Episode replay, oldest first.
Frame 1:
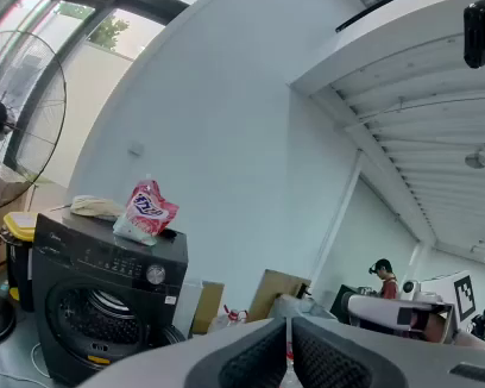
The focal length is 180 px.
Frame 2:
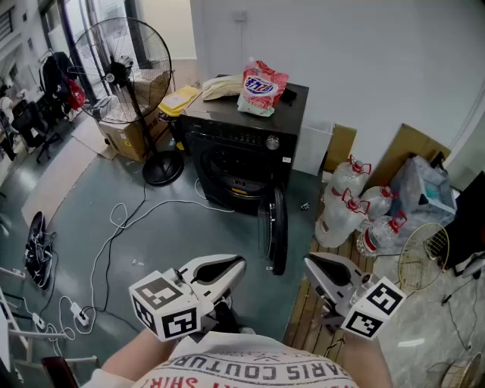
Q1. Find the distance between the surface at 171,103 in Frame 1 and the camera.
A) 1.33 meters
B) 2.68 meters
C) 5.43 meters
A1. A)

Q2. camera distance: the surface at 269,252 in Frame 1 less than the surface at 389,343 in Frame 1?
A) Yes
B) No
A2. B)

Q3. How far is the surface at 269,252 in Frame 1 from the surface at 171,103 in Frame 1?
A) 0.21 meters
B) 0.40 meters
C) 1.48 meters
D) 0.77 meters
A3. C)

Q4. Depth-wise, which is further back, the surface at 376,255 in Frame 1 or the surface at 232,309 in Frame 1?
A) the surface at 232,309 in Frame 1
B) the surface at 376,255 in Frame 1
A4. B)

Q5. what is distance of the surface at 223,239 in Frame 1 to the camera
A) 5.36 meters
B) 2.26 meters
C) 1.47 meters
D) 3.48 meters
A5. C)

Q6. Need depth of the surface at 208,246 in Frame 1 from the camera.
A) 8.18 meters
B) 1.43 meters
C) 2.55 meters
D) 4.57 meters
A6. B)

